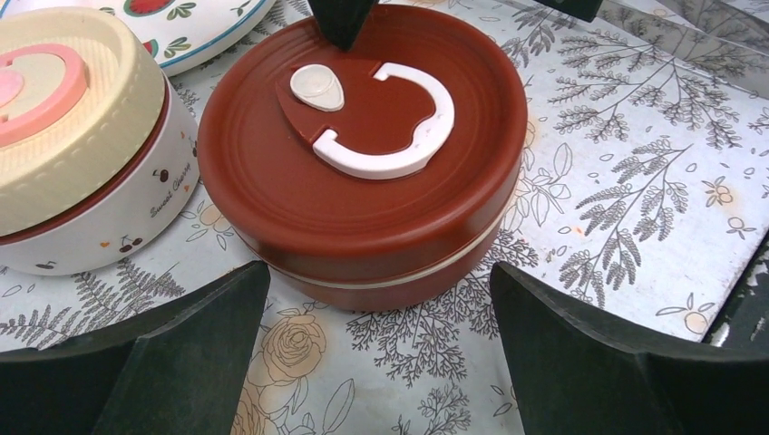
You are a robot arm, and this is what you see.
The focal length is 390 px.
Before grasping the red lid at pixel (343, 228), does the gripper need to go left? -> yes
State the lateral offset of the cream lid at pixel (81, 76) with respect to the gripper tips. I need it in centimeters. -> left 12.2 centimeters
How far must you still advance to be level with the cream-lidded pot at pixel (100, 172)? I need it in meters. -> ~0.028 meters
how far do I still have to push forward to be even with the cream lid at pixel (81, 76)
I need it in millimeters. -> ~65 millimeters
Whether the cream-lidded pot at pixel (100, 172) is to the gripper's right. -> no
